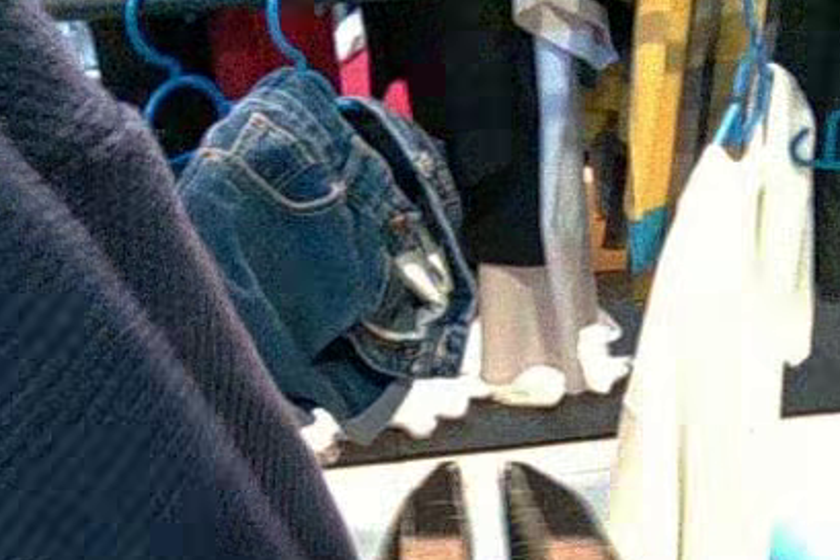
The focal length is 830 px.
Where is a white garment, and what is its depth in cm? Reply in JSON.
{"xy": [730, 314], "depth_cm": 63.7}
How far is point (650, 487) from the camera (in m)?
0.648
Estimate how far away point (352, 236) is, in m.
0.557
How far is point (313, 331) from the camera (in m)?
0.573
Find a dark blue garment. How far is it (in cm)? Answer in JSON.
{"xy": [327, 216], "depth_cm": 53.9}
